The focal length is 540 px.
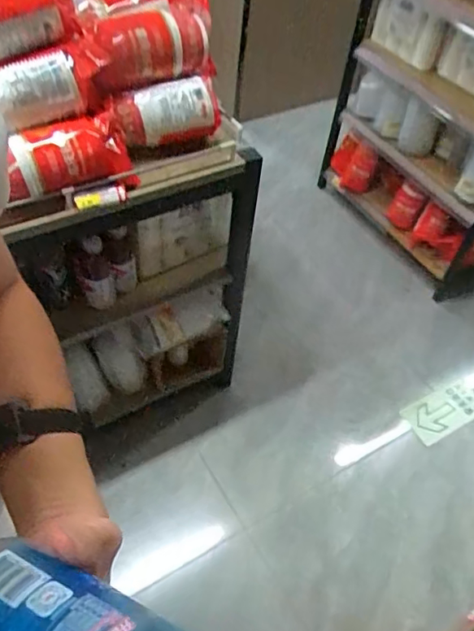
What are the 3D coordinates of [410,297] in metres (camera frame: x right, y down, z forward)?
(0.651, -0.068, 2.032)

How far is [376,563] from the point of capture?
1.447m

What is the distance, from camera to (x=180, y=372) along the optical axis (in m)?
1.546

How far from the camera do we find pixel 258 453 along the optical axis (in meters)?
1.617

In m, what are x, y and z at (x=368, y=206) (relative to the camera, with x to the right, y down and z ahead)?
(0.516, -0.424, 2.130)

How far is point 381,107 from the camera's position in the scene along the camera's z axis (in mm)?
1910

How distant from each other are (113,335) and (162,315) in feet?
0.570

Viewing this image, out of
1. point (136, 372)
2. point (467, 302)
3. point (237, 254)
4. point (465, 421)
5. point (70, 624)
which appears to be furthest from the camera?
point (467, 302)

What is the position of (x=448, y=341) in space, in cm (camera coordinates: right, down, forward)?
(75.3, 9.2, 192.0)

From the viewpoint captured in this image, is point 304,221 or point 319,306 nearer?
point 319,306

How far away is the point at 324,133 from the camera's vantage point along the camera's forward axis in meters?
2.258

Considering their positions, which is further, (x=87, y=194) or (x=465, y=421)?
(x=465, y=421)

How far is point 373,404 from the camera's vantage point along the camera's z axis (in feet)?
5.744

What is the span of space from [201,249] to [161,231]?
12.3cm

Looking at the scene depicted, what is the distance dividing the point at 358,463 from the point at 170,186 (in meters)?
1.036

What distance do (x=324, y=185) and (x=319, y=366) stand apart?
805mm

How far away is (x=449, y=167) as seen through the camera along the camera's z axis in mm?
1827

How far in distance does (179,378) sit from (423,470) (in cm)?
82.5

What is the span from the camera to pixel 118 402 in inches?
58.07

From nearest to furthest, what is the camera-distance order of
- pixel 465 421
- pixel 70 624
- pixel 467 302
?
pixel 70 624
pixel 465 421
pixel 467 302

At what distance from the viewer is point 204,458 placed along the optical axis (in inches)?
62.71

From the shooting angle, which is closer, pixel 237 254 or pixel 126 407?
pixel 237 254

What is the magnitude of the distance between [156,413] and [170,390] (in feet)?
0.441
